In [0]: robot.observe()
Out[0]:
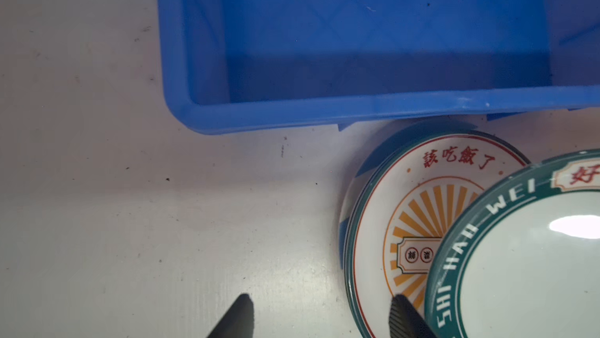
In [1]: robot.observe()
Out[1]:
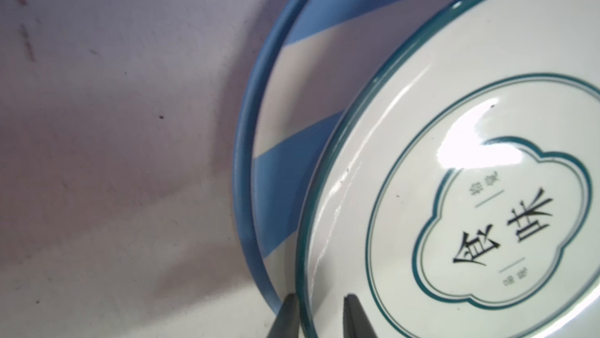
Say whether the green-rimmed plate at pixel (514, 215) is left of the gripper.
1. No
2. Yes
1. No
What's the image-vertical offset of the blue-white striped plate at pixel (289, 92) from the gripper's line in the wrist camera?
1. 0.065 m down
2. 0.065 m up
2. 0.065 m up
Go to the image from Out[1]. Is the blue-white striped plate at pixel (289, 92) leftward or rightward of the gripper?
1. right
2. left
2. left
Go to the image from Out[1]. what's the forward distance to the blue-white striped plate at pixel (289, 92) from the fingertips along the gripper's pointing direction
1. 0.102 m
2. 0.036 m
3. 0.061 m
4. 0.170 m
2. 0.036 m
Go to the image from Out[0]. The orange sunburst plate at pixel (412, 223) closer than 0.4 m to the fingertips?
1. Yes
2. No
1. Yes
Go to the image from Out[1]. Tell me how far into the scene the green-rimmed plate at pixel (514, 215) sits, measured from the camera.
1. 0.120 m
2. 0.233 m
1. 0.120 m
